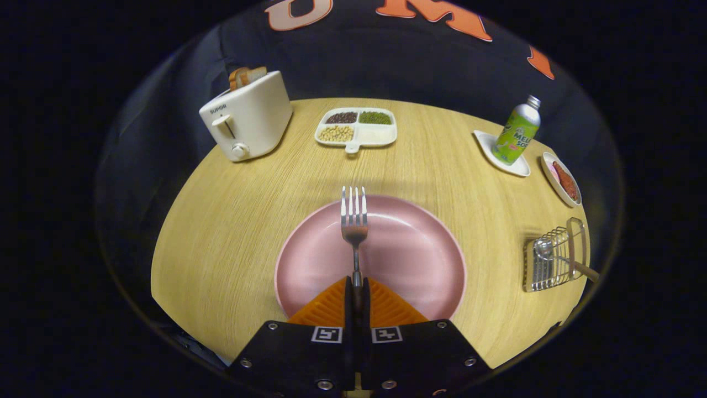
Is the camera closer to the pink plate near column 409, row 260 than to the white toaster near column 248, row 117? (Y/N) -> Y
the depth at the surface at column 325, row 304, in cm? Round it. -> The surface at column 325, row 304 sits about 10 cm away.
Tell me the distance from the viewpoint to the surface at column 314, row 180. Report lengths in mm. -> Depth: 279 mm.
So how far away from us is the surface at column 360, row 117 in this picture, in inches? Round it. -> Looks like 14 in.
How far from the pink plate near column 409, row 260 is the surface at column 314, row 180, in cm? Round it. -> Around 19 cm.
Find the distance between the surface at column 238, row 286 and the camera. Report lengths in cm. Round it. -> It's 18 cm away.
